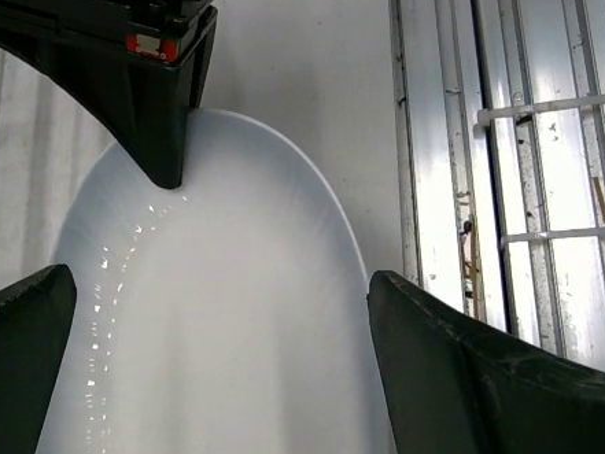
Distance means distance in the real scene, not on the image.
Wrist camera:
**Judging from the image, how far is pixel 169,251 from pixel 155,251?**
My estimate is 9mm.

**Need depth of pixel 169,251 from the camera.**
Looks like 293mm.

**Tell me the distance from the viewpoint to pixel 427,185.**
I'd say 294mm.

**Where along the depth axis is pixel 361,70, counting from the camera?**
313mm.

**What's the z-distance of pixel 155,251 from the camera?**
Roughly 295mm.

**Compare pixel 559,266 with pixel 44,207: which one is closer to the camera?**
Going with pixel 559,266.

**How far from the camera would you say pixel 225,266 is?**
Maybe 284mm.

